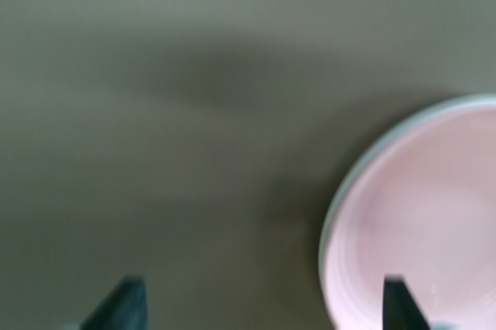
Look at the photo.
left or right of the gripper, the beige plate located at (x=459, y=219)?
Right
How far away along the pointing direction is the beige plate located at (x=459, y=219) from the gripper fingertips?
12.2 cm
